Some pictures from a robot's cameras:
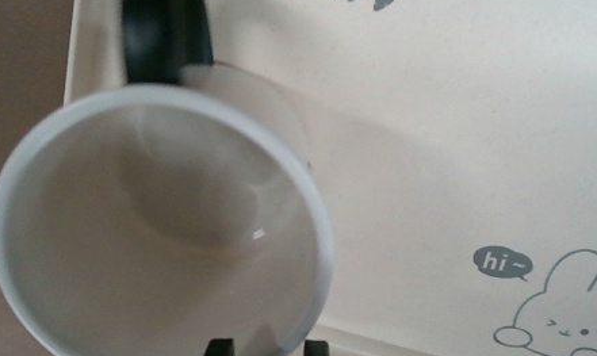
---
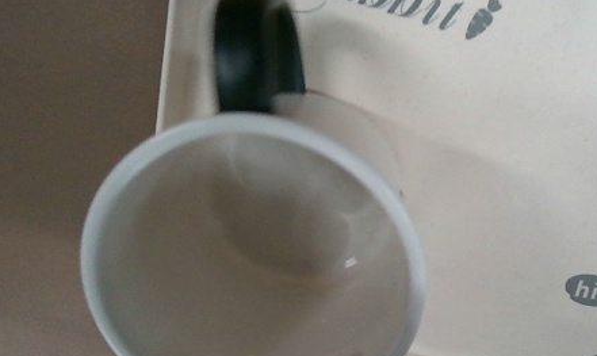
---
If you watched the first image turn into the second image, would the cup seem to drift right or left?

right

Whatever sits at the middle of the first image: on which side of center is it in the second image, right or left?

right

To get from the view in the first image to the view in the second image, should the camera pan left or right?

left

